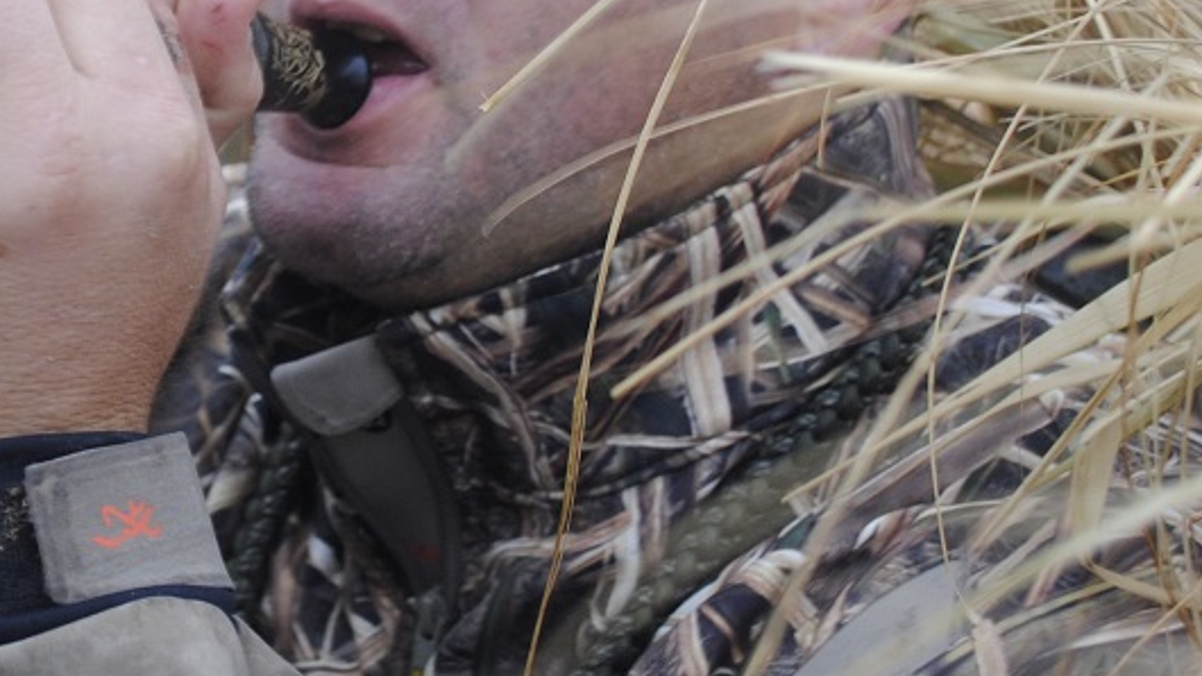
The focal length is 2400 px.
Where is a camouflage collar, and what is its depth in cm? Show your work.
Position in the image: (647, 330)
Opposite edges: (241, 343), (926, 234)
Span in the image = sqrt((926 - 241)**2 + (343 - 234)**2) = 694 px
True span ~ 19.7 cm
Depth = focal length * true span / span in the image = 2400 * 19.7 / 694 = 68.1 cm
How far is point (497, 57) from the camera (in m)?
0.72
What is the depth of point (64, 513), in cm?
54.6
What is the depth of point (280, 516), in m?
0.75
